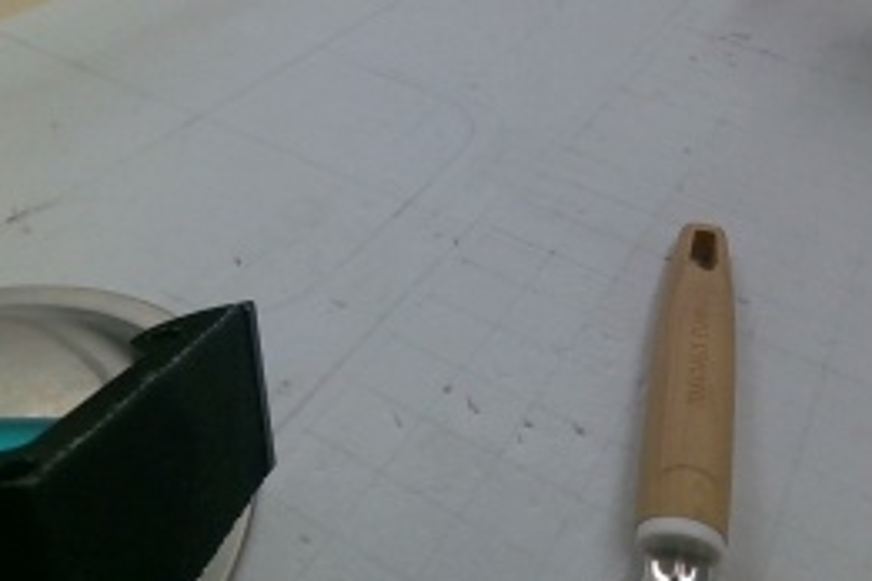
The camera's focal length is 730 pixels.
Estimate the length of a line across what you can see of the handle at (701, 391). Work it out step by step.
True span ≈ 2.2 cm
Edges: (650, 390), (733, 393)
Apparent span = √((733 − 650)² + (393 − 390)²) = 83 px
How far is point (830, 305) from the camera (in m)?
0.24
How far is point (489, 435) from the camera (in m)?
0.20
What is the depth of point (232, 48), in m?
0.33
